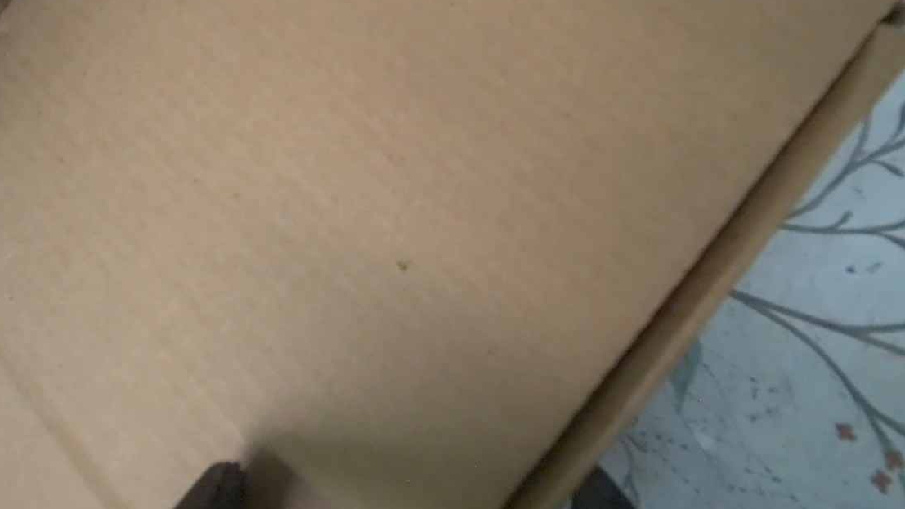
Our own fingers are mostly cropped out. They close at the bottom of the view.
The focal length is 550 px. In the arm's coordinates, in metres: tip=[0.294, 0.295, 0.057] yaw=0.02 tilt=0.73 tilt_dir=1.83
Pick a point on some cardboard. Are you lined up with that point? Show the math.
Cardboard: at (334, 190)
Going straight down, the gripper lands at: (400, 493)
Gap right in the picture ~ -0.011 m
Gap up in the picture ~ 0.049 m
Picture right, in the arm's axes = (cos(yaw), sin(yaw)) = (cos(0.02), sin(0.02)) = (1.000, 0.020)
Picture up, in the arm's axes = (-sin(yaw), cos(yaw)) = (-0.020, 1.000)
Move = gap right * picture right + gap up * picture up = -0.011 * (1.000, 0.020) + 0.049 * (-0.020, 1.000) = (-0.012, 0.049) m
Target = tip + move = (0.294, 0.295) + (-0.012, 0.049) = (0.282, 0.344) m
Distance to move = sqrt((-0.012)**2 + 0.049**2) = 0.050 m
Lined up (within 0.02 m)? 0.050 >= 0.02, so no
